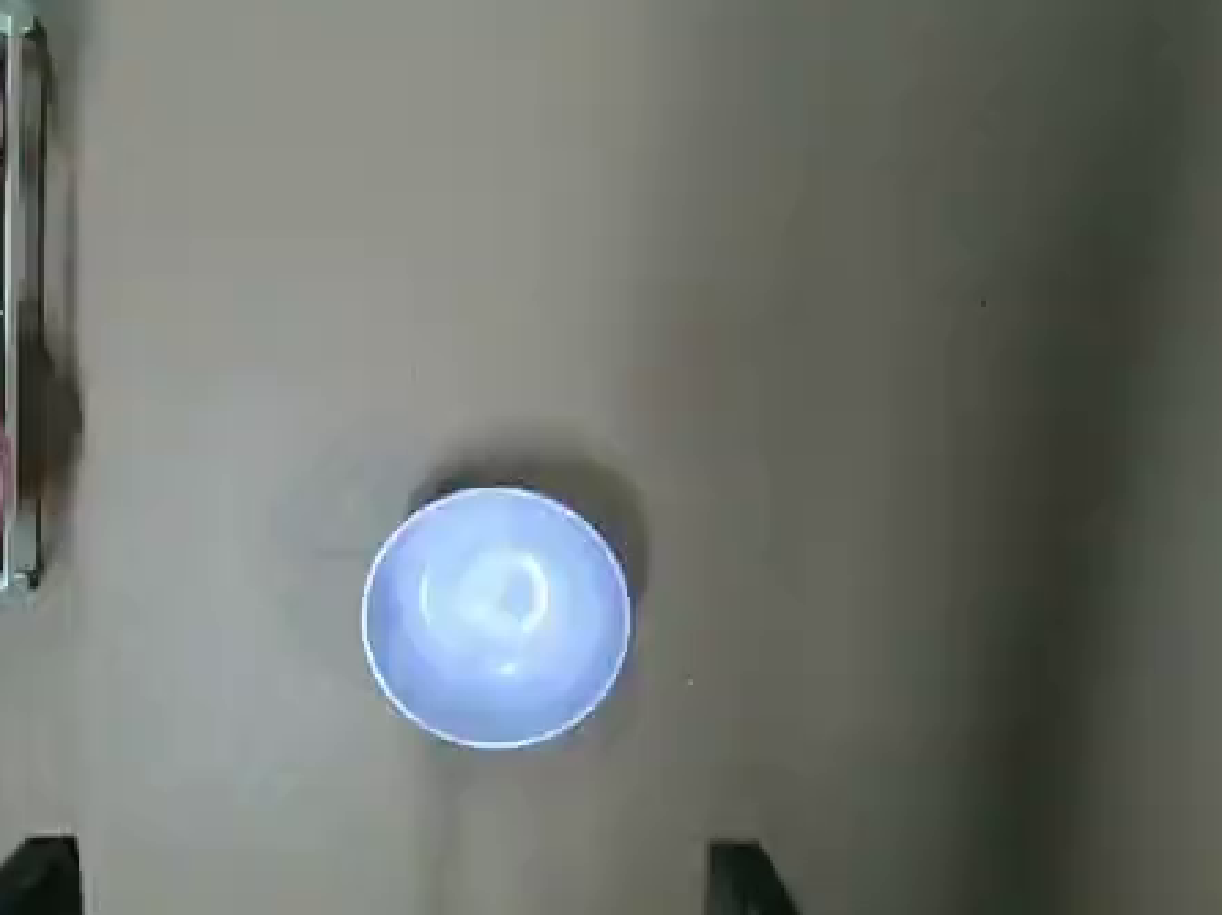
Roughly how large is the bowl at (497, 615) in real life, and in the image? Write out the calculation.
Physical size ≈ 13.7 cm
Opposite edges: (363, 617), (631, 617)
Size in the image = 631 − 363 = 268 px
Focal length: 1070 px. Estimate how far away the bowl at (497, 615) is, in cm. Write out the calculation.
Depth = focal length × physical size ÷ size in the image = 1070 × 13.7 ÷ 268 = 54.7 cm
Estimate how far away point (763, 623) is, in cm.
58.9
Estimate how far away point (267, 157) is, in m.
0.56
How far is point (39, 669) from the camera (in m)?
0.61
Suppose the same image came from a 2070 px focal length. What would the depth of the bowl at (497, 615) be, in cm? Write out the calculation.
Depth = focal length × physical size ÷ size in the image = 2070 × 13.7 ÷ 268 = 105.8 cm
